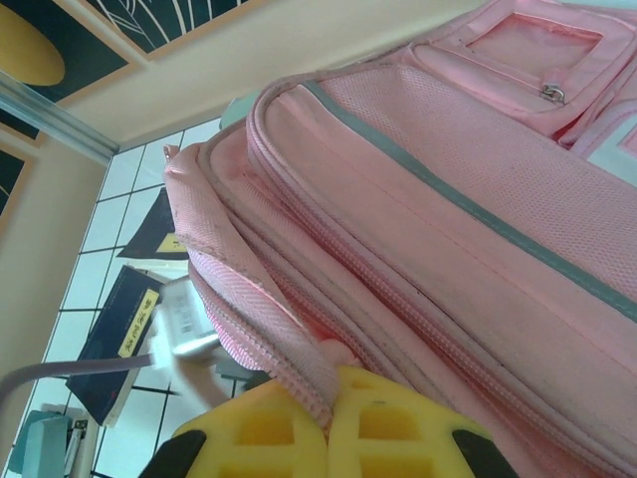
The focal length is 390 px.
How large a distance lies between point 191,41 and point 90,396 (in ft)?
1.614

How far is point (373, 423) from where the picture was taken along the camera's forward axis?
0.232 ft

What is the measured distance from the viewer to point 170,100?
64.0cm

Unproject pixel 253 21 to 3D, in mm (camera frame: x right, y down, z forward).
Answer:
(-81, -278, 490)

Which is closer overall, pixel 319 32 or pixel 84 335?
pixel 319 32

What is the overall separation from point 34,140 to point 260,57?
17.83 inches

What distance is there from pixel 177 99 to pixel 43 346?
457mm

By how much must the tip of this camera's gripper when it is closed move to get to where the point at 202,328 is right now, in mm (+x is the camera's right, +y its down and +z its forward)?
(-59, 7, 100)

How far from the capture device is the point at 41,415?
1.780 ft

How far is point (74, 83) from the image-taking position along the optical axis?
0.632 metres

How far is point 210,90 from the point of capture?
1.998 feet

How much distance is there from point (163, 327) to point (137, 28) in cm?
49.3

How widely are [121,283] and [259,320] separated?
559mm

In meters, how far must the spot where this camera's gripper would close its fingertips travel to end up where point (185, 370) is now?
0.119

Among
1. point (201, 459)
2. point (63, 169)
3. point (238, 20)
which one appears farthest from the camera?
point (63, 169)

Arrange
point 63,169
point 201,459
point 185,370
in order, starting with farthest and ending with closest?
point 63,169 > point 185,370 > point 201,459

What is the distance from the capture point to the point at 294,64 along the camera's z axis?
542mm

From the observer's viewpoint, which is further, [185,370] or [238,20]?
[238,20]

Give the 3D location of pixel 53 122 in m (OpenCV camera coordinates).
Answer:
(-0.474, -0.215, 0.697)

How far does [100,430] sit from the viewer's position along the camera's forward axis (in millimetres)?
489

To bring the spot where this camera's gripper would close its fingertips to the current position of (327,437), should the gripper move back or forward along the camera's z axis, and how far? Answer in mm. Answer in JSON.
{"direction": "back", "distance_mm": 27}

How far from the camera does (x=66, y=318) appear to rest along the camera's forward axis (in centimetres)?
62.4

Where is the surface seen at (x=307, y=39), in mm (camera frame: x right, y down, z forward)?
(-14, -262, 503)

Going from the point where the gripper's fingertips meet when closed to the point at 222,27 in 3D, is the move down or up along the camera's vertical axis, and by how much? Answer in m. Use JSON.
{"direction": "up", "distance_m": 0.312}

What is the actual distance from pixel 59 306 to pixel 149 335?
26.9 centimetres

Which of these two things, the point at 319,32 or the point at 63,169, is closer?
the point at 319,32

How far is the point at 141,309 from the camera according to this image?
0.521 meters
